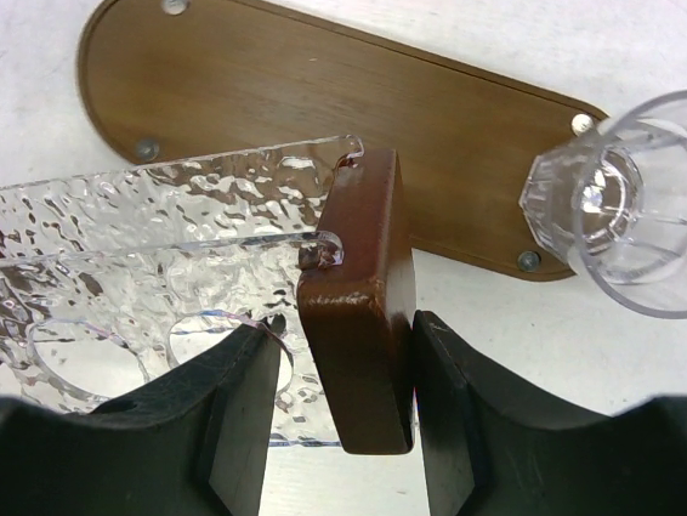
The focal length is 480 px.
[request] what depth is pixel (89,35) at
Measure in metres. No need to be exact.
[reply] Roughly 0.25 metres
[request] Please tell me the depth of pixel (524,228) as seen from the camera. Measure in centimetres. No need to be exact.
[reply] Roughly 26 centimetres
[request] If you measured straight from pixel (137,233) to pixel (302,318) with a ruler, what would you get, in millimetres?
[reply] Roughly 103 millimetres
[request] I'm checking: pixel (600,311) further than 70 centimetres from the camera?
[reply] No
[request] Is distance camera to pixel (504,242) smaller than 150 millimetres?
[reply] No
